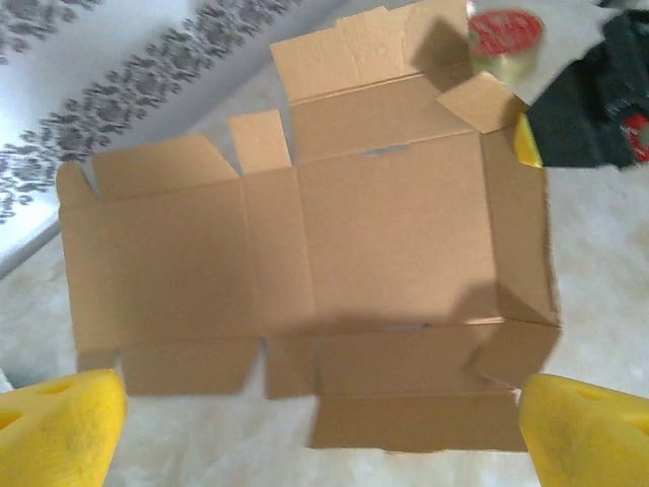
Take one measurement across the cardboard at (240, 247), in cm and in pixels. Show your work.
Real size ≈ 40.3 cm
Edge pixels: (67, 264), (547, 218)
Size in pixels = √((547 − 67)² + (264 − 218)²) = 482 px
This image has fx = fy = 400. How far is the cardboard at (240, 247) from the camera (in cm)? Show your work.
Distance from the camera = focal length × real size / size in pixels = 400 × 40.3 / 482 = 33.4 cm
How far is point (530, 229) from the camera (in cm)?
28.0
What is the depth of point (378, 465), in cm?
28.8
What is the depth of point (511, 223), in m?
0.291
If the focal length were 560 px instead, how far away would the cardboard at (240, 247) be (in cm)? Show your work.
Distance from the camera = focal length × real size / size in pixels = 560 × 40.3 / 482 = 46.8 cm
